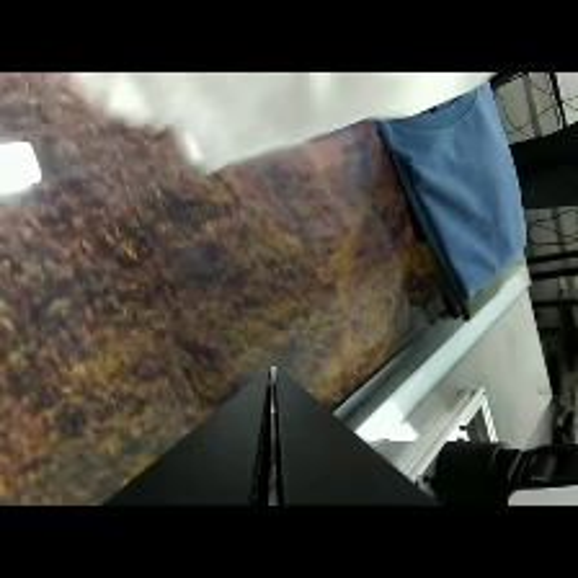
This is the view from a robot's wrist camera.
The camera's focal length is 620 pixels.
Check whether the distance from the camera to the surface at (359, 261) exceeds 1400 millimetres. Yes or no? No.
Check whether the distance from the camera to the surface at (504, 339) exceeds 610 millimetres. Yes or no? Yes.
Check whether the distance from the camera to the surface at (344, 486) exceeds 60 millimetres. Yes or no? Yes.
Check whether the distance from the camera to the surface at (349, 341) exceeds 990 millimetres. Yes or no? No.
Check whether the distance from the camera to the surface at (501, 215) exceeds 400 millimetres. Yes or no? Yes.
